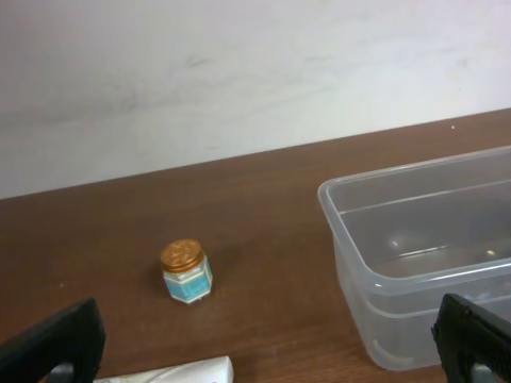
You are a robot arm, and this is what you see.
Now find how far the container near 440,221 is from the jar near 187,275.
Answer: 245 millimeters
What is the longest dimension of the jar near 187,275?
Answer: 59 millimeters
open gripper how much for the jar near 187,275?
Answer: 42 millimeters
